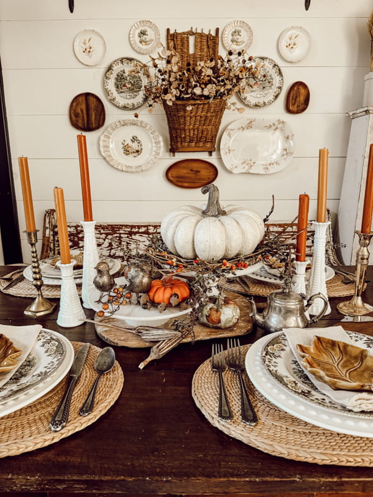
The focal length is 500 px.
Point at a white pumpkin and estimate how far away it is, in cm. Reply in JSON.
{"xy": [211, 230], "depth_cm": 115.0}
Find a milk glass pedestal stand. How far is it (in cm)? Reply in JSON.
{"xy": [317, 268], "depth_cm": 118.4}
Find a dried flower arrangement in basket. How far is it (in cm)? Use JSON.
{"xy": [199, 92], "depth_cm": 195.9}
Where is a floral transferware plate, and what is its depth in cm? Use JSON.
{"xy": [55, 271], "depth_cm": 144.3}
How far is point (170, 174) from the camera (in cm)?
234.2
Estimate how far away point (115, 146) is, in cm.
232.8
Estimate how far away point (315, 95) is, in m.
2.29
